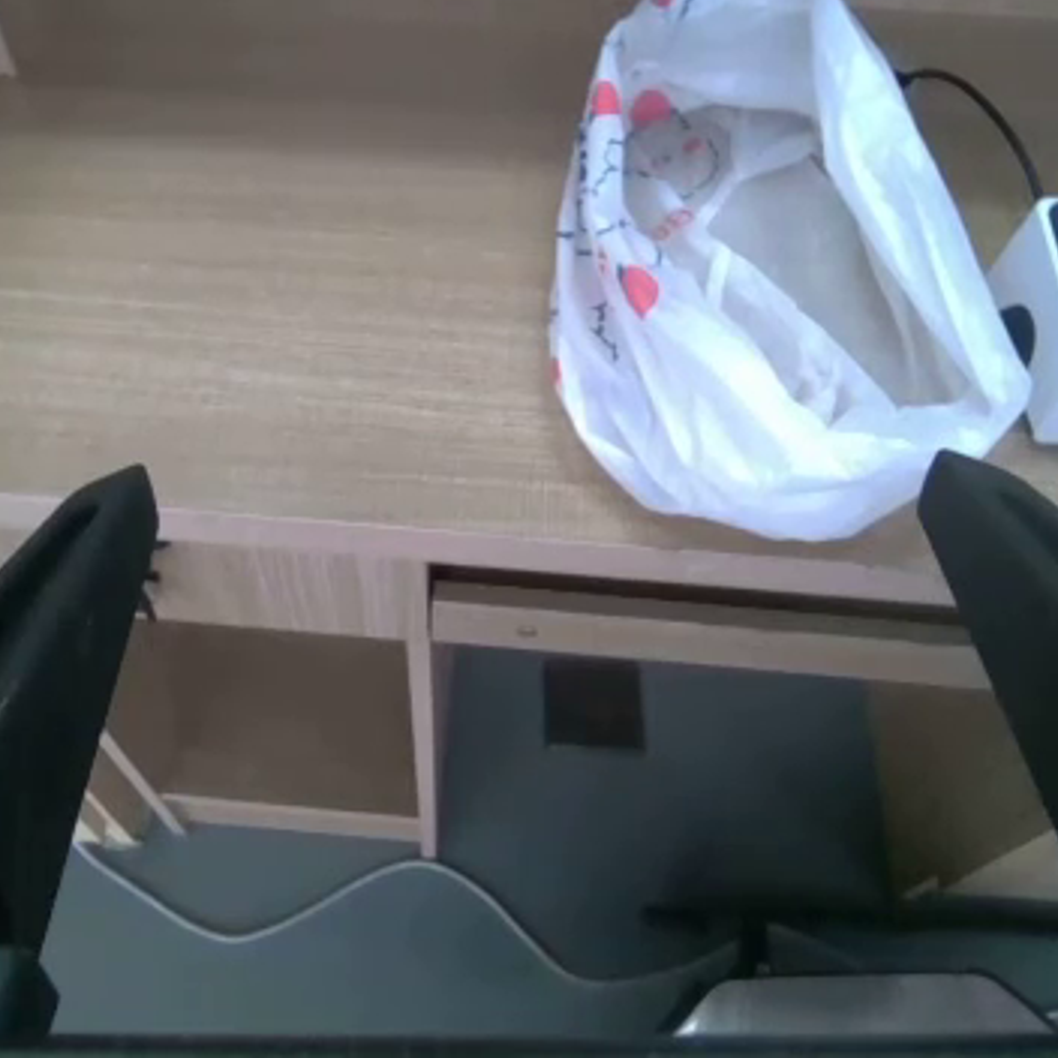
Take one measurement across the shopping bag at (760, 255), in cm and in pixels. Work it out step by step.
True size ≈ 20.2 cm
Edge pixels: (550, 349), (938, 177)
Size in the image = √((938 - 550)² + (349 - 177)²) = 424 px
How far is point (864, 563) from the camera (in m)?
0.446
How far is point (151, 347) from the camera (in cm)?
50.7
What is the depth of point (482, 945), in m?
1.019
